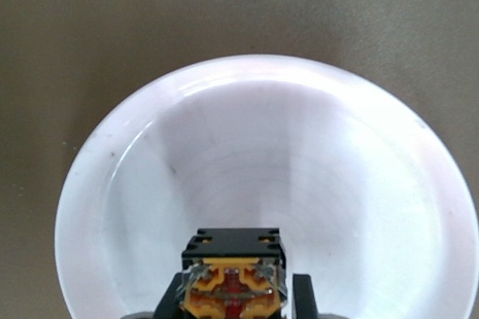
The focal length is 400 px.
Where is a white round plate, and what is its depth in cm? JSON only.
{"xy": [293, 145], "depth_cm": 17.4}
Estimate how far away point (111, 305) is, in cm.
19.6
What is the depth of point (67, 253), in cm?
18.2
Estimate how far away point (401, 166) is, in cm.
17.0
